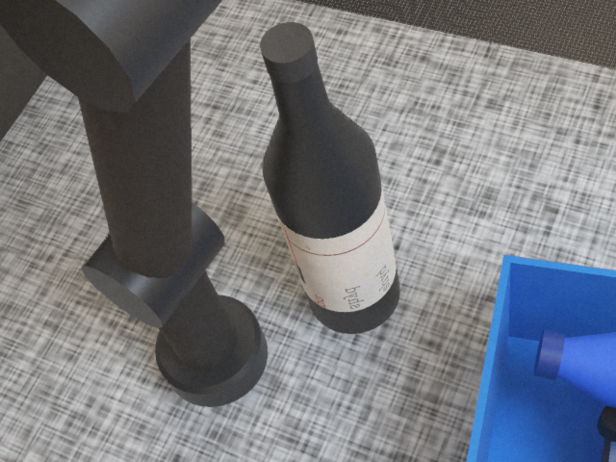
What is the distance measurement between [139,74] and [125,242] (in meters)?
0.226

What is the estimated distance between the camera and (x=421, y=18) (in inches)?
82.80

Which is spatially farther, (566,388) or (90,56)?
(566,388)

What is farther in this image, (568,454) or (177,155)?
(568,454)

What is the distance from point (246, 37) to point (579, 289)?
1.497 ft

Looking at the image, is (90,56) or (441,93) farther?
(441,93)

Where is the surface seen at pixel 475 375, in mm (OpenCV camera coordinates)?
(128, 111, 727)

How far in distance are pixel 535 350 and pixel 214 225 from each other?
0.275 m

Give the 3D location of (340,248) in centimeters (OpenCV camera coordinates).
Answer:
(2.2, 1.2, 64.8)

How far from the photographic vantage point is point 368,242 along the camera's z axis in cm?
65.7

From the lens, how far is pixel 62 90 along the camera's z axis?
0.954 meters

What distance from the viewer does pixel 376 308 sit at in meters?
0.737

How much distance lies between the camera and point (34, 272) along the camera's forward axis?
845mm

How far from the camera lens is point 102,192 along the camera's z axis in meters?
0.495

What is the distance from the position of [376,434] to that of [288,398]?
0.248 ft

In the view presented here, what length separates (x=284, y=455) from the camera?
0.719 meters

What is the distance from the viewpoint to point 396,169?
0.837 metres
